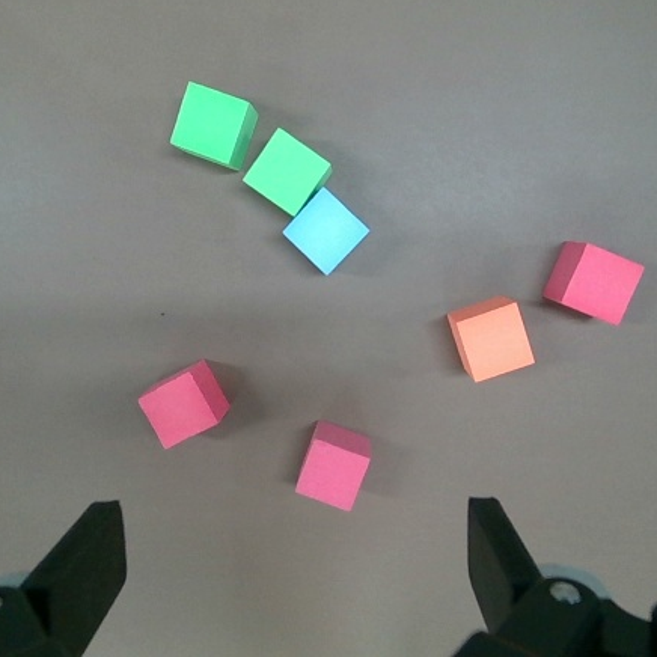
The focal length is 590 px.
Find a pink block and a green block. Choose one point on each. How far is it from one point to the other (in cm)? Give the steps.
Pink block: pixel (339, 452), depth ≈ 56.8 cm
Green block: pixel (216, 122), depth ≈ 54.0 cm
Gap in the image plane ≈ 33.4 cm
Depth gap = 56.8 - 54.0 = 2.8 cm
Distance = √(gap in the image plane² + depth gap²) = √(33.4² + 2.8²) = 33.5 cm
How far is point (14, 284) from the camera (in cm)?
62.0
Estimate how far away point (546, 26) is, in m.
0.579
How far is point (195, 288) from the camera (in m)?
0.617
